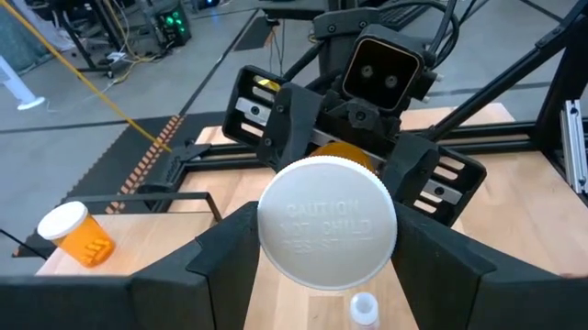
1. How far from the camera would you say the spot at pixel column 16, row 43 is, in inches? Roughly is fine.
155 in
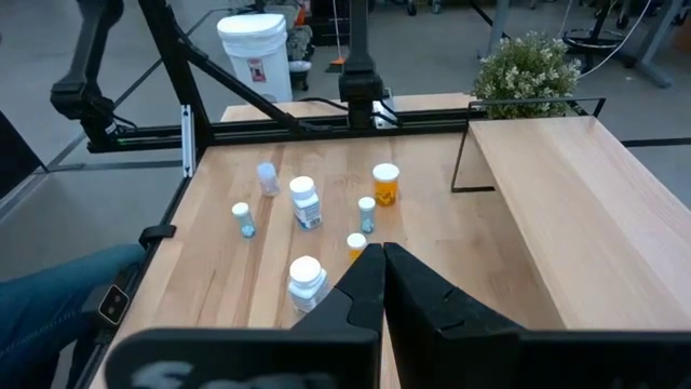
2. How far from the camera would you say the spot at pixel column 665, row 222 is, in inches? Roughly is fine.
15 in
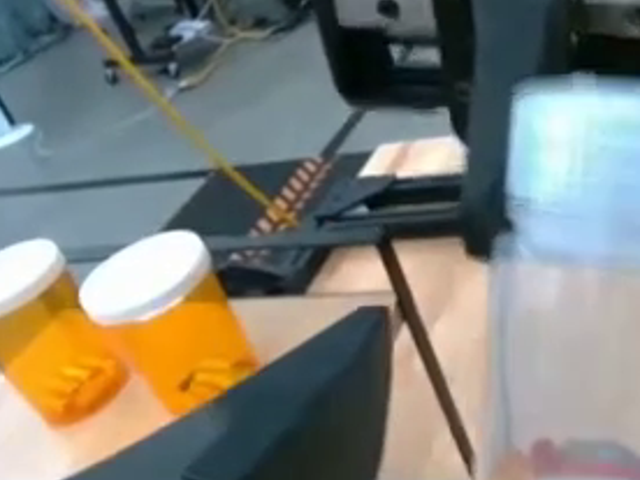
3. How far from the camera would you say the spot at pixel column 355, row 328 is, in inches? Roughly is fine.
4 in
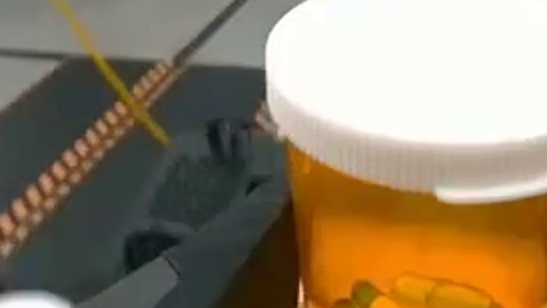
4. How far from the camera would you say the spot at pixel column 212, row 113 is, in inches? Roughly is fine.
90 in
